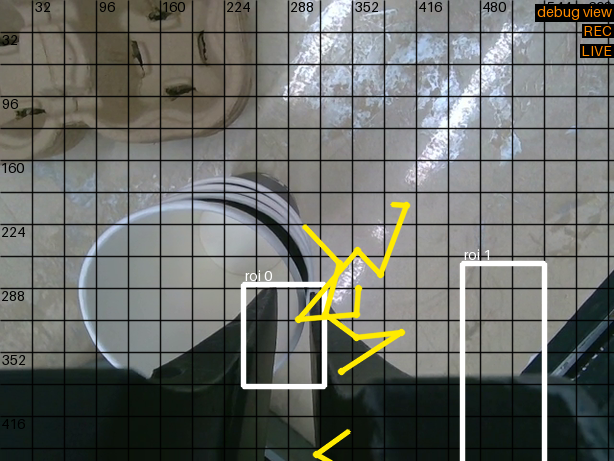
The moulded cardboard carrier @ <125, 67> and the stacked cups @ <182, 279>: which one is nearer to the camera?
Between the stacked cups @ <182, 279> and the moulded cardboard carrier @ <125, 67>, the nearer to the camera turns out to be the stacked cups.

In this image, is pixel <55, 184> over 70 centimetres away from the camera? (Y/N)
N

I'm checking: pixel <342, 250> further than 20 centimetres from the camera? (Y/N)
Y

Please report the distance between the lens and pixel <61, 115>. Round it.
The depth of pixel <61, 115> is 22 centimetres.

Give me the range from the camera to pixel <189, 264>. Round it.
The distance from the camera to pixel <189, 264> is 20 centimetres.

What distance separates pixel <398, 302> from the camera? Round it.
From the look of it, pixel <398, 302> is 33 centimetres from the camera.

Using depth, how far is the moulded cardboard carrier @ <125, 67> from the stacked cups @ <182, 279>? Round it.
Measured in 3D, the distance from the moulded cardboard carrier @ <125, 67> to the stacked cups @ <182, 279> is 15 centimetres.

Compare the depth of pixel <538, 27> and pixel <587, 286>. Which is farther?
Seen from the camera, of pixel <538, 27> and pixel <587, 286> the further one is pixel <587, 286>.

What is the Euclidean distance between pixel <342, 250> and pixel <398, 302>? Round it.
The Euclidean distance from pixel <342, 250> to pixel <398, 302> measures 7 centimetres.

